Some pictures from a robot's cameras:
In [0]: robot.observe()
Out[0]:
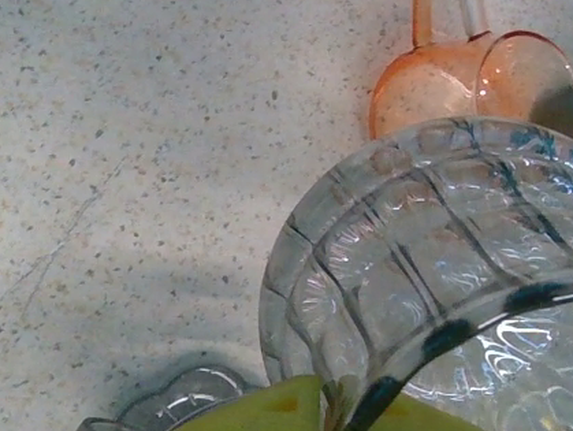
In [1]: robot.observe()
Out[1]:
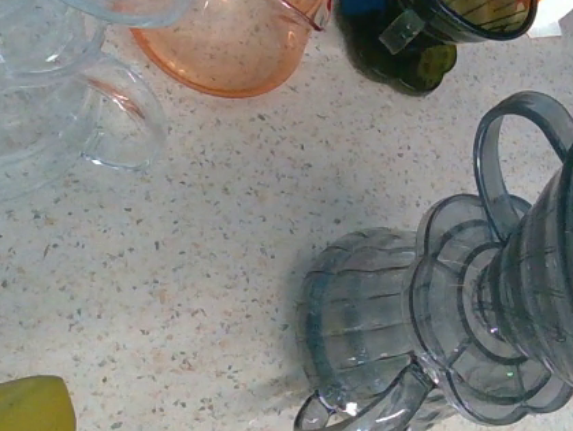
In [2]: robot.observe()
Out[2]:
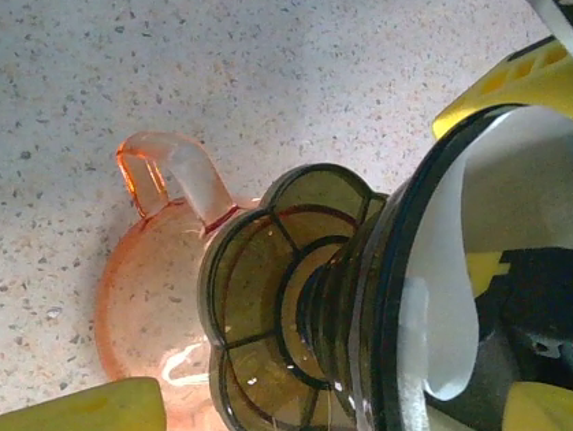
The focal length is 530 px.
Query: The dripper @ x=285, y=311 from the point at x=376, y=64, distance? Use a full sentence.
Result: In the real scene, the dripper @ x=285, y=311 and the point at x=376, y=64 are separated by 22.2 cm, point to point.
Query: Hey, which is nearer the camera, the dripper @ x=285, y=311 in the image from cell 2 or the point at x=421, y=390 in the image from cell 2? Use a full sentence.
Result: Of the dripper @ x=285, y=311 in the image from cell 2 and the point at x=421, y=390 in the image from cell 2, nearest the camera position is the point at x=421, y=390 in the image from cell 2.
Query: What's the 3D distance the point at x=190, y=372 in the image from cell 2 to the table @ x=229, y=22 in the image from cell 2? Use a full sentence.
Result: A string stretched from the point at x=190, y=372 in the image from cell 2 to the table @ x=229, y=22 in the image from cell 2 would measure 17.3 cm.
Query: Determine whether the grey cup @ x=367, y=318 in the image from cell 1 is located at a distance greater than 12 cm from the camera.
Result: Yes
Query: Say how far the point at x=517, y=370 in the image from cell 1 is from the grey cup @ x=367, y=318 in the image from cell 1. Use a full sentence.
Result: Measured in 3D, the distance from the point at x=517, y=370 in the image from cell 1 to the grey cup @ x=367, y=318 in the image from cell 1 is 6.5 cm.
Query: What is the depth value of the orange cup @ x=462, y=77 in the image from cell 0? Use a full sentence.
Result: The orange cup @ x=462, y=77 in the image from cell 0 has a depth from the camera of 25.9 cm.
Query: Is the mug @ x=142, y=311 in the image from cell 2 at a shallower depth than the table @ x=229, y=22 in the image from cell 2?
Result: Yes
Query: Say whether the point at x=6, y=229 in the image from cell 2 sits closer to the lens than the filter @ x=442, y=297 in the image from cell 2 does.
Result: No
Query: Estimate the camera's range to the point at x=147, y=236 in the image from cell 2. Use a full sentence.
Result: The picture puts the point at x=147, y=236 in the image from cell 2 at a depth of 22.7 cm.
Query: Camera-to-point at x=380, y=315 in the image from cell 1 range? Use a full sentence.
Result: The range from the camera to the point at x=380, y=315 in the image from cell 1 is 22.7 cm.
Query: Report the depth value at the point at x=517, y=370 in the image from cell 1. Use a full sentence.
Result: The distance between the lens and the point at x=517, y=370 in the image from cell 1 is 20.4 cm.
